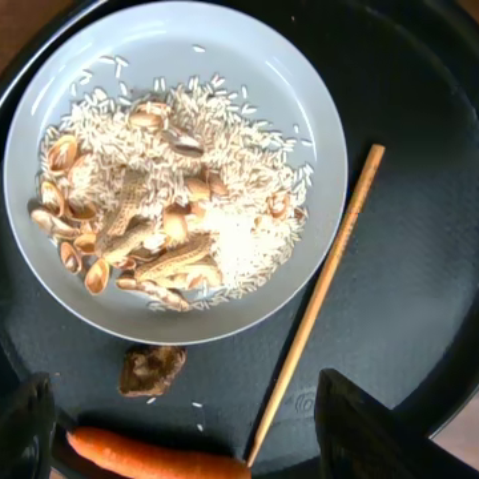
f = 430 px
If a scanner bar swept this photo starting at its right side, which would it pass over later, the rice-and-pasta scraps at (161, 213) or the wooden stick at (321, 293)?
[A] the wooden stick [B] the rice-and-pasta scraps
[B] the rice-and-pasta scraps
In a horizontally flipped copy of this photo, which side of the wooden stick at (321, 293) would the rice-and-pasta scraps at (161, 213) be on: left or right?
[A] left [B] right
[B] right
